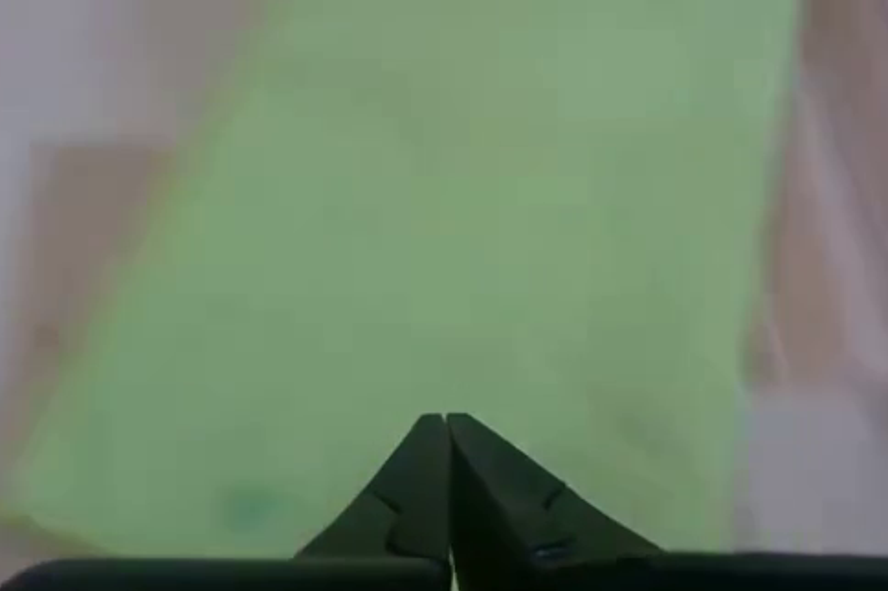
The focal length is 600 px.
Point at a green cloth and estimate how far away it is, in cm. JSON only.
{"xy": [452, 237], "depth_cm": 15.6}
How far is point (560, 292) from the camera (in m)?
0.151
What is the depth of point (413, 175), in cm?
16.3
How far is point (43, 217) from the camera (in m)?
0.156
